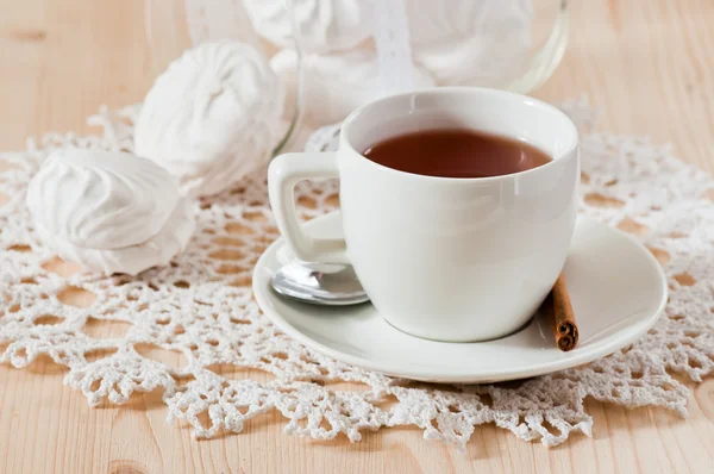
Edge to edge, how wide is the white cup @ x=445, y=218? -> 8.5 cm
I want to know how far the cup rim @ x=459, y=91 is from the camera. -> 52.7 cm
Before I go further, how long is the cup rim @ x=459, y=91? -> 8.6 cm
How far should the jaws open to grab the cinnamon stick @ x=562, y=316? -> 0.9 cm
What's the camera's distance to the white cup @ x=445, y=218? -> 46.9 cm
Along its longest axis, how long is the white marshmallow @ x=108, y=210? -> 6.7 cm
